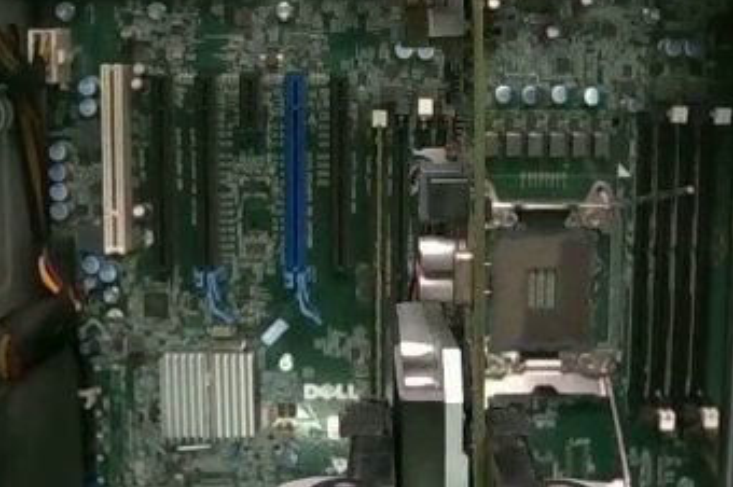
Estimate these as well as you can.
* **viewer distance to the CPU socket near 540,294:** 40.0 cm
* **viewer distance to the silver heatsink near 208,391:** 39.6 cm
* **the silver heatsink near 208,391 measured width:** 4.4 cm
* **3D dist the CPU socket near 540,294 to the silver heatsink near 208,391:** 16.2 cm
